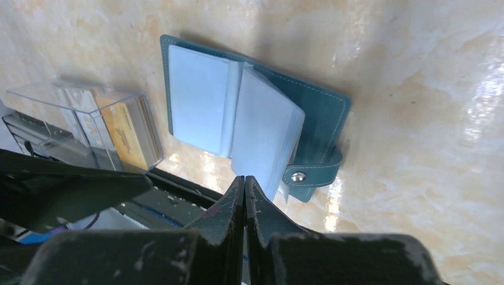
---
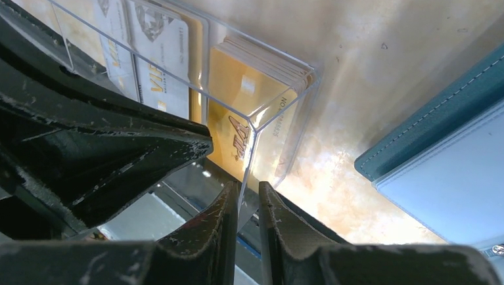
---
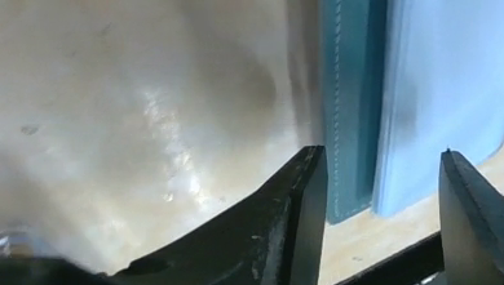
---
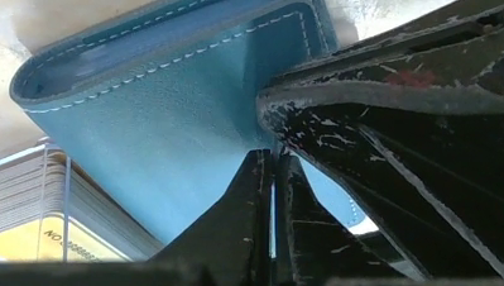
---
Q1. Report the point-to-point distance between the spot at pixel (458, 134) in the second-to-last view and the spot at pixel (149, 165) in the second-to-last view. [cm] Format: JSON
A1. {"answer_cm": 9.1}

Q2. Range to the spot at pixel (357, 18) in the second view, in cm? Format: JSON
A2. {"answer_cm": 12.6}

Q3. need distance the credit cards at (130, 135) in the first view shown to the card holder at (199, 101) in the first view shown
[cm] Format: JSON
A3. {"answer_cm": 11.7}

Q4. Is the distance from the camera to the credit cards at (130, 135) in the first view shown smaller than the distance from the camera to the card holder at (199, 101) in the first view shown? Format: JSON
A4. {"answer": false}

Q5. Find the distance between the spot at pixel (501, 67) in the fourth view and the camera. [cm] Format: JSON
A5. {"answer_cm": 6.8}

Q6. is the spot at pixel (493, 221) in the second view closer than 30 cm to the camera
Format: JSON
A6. {"answer": true}

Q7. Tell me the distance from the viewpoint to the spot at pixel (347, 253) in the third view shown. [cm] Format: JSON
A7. {"answer_cm": 22.1}

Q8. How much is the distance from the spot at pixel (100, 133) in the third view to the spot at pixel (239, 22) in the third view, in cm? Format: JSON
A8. {"answer_cm": 4.1}

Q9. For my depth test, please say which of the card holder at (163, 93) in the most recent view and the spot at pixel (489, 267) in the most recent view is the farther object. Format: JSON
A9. {"answer": "card holder at (163, 93) in the most recent view"}

